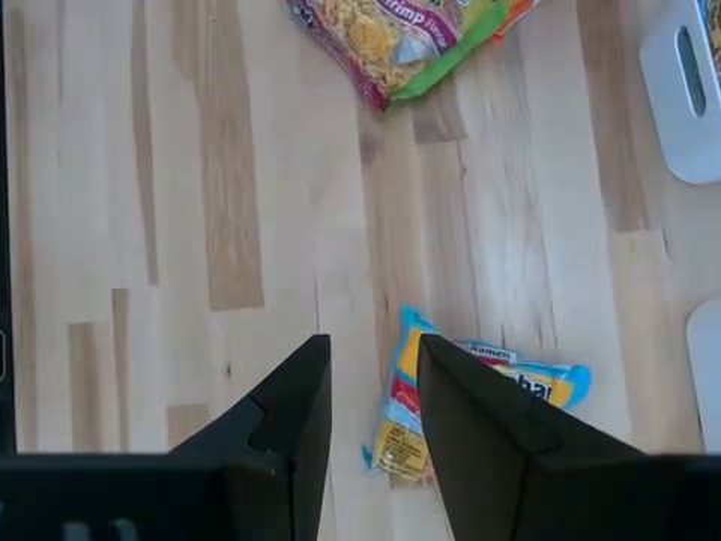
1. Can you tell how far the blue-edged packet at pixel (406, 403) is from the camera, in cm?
33.8cm
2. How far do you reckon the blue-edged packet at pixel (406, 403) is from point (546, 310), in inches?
5.0in
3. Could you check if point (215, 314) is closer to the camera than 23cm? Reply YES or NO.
NO
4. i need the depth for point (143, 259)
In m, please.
0.395m
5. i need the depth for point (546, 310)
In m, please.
0.367m
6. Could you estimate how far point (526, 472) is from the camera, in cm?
5.9cm
